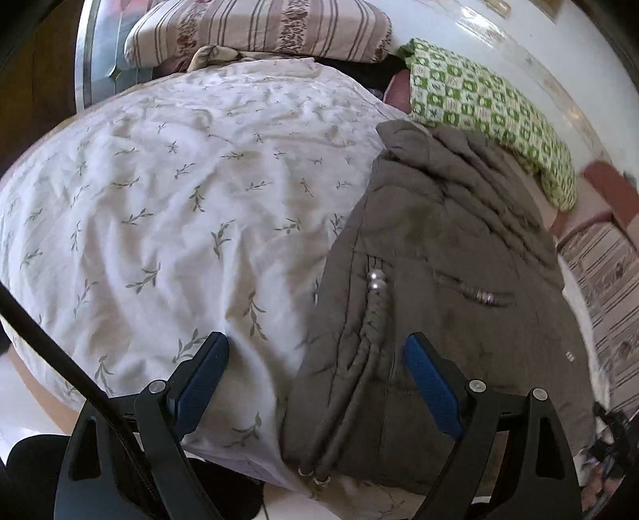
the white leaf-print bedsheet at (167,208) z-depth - 129 mm
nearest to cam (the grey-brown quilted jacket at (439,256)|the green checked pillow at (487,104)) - the grey-brown quilted jacket
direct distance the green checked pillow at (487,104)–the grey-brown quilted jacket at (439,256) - 605 mm
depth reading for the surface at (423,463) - 86 mm
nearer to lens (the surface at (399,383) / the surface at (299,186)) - the surface at (399,383)
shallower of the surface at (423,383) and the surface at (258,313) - the surface at (423,383)
